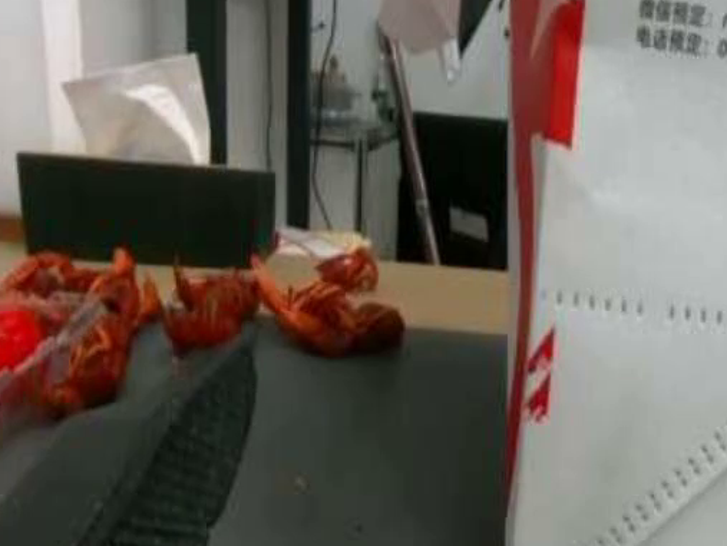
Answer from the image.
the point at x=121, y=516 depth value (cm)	8.6
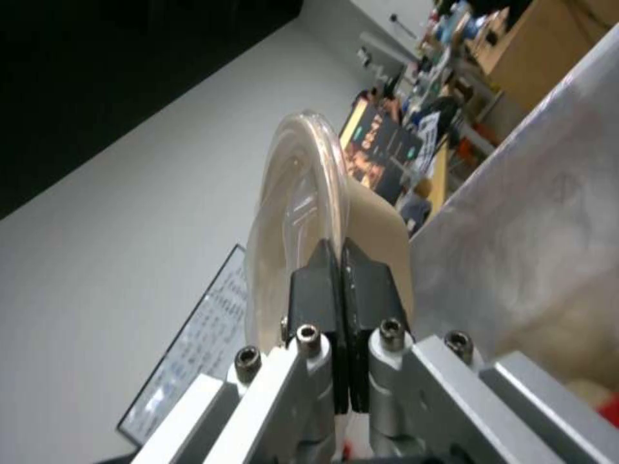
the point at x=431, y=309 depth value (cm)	38.7
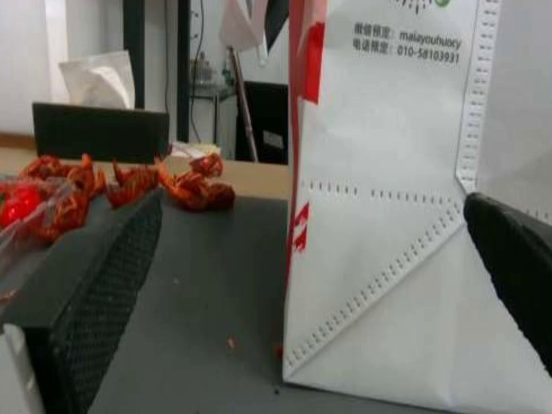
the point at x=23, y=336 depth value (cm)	7.0
